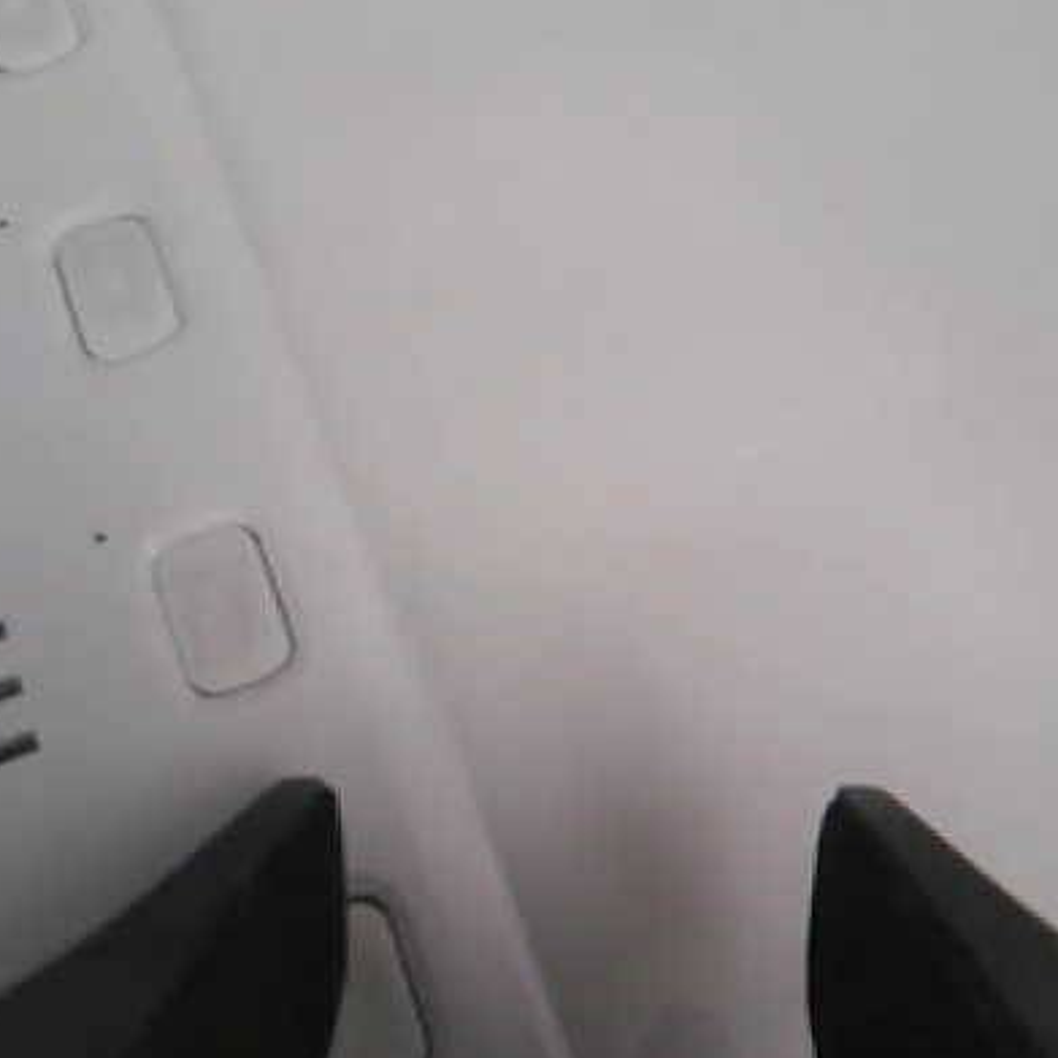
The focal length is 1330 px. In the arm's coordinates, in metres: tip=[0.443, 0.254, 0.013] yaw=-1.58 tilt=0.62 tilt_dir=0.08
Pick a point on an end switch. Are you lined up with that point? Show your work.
End switch: at (380, 1002)
Spot straight below the gripper: (585, 949)
Gap right in the picture ≈ -0.020 m
Gap up in the picture ≈ -0.005 m
Picture right, in the arm's axes = (cos(yaw), sin(yaw)) = (cos(-1.58), sin(-1.58)) = (-0.009, -1.000)
Picture up, in the arm's axes = (-sin(yaw), cos(yaw)) = (1.000, -0.009)
Move = gap right × picture right + gap up × picture up = -0.020 × (-0.009, -1.000) + (-0.005) × (1.000, -0.009) = (-0.005, 0.020) m
Target = tip + move = (0.443, 0.254) + (-0.005, 0.020) = (0.438, 0.274) m
Length of the move = √((-0.005)² + 0.020²) = 0.021 m
Lined up (within 0.02 m)? 0.021 ≥ 0.02, so no
